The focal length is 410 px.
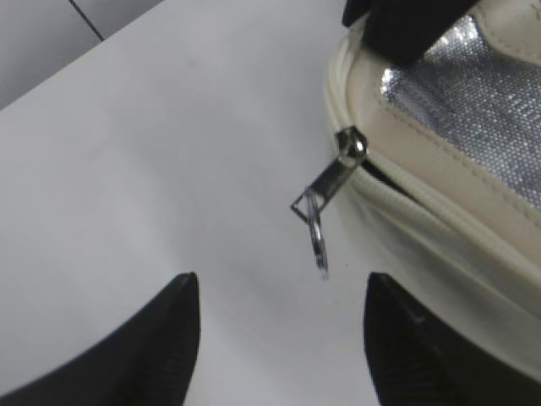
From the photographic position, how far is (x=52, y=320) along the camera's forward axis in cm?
29.0

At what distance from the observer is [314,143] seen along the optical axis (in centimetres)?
30.1

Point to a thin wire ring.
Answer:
(317,242)

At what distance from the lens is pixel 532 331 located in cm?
12.6

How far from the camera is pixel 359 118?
0.448ft

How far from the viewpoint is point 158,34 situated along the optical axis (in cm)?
38.9

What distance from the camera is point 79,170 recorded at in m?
0.34

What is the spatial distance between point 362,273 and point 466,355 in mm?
180

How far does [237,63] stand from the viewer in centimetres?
35.1

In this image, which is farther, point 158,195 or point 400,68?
point 158,195

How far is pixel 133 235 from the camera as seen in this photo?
304 mm

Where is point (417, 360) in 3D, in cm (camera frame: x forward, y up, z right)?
(8.1, -3.3, 2.8)

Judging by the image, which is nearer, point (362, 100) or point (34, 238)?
point (362, 100)

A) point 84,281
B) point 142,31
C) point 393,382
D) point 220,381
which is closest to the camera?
point 393,382

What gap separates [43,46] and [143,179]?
0.605 ft

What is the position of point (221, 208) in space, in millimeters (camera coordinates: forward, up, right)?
(296, -14, -35)

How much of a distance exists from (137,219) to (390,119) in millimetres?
227

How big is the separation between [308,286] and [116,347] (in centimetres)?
19.0
